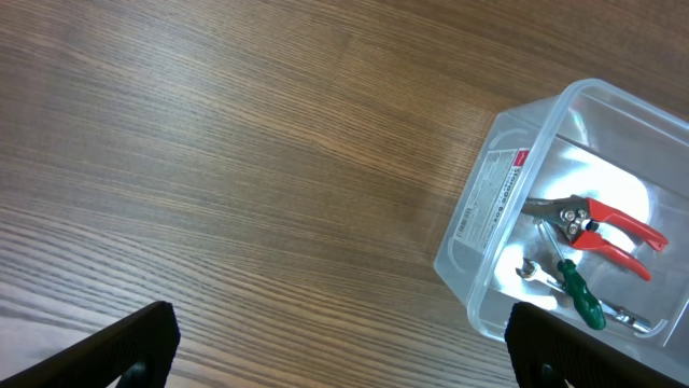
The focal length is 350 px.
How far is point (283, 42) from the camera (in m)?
0.287
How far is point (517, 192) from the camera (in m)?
0.233
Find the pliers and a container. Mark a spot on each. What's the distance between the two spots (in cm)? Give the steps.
Pliers: at (575, 213), depth ≈ 33.1 cm
Container: at (587, 143), depth ≈ 33.6 cm
Difference across the image ≈ 6.9 cm
Depth difference = 33.6 - 33.1 = 0.5 cm
Total distance = √(difference across the image² + depth difference²) = √(6.9² + 0.5²) = 6.9 cm
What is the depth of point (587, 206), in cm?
33.0
